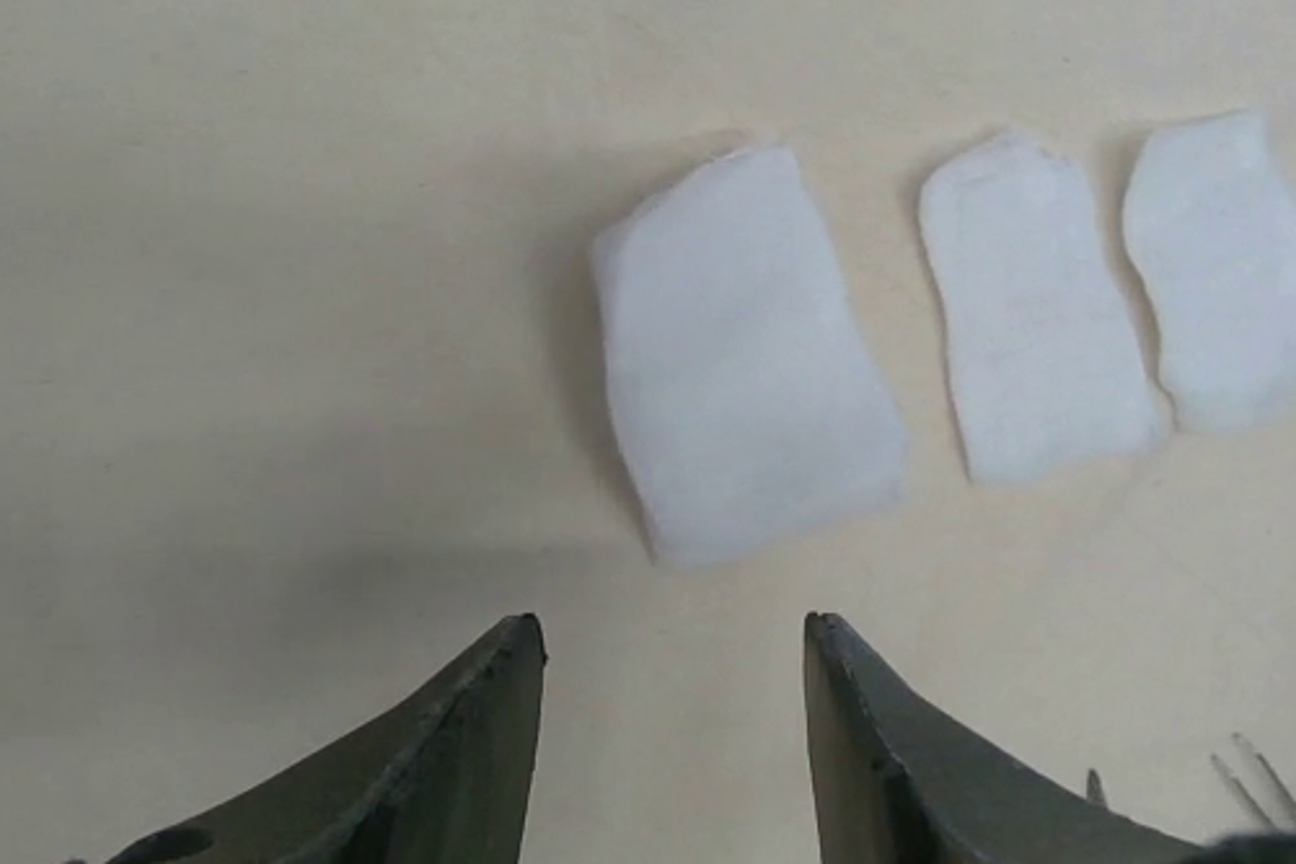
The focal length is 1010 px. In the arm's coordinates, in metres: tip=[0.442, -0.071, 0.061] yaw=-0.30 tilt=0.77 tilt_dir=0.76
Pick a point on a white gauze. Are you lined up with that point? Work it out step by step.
White gauze: at (756, 420)
Spot straight below the gripper: (582, 553)
Error right in the image ≈ 0.035 m
Error up in the image ≈ 0.023 m
Image right, in the arm's axes = (cos(yaw), sin(yaw)) = (cos(-0.30), sin(-0.30)) = (0.955, -0.296)
Image up, in the arm's axes = (-sin(yaw), cos(yaw)) = (0.296, 0.955)
Move = error right × image right + error up × image up = 0.035 × (0.955, -0.296) + 0.023 × (0.296, 0.955) = (0.040, 0.012) m
Target = tip + move = (0.442, -0.071) + (0.040, 0.012) = (0.482, -0.059) m
Length of the move = √(0.040² + 0.012²) = 0.042 m
Lined up (within 0.02 m)? 0.042 ≥ 0.02, so no
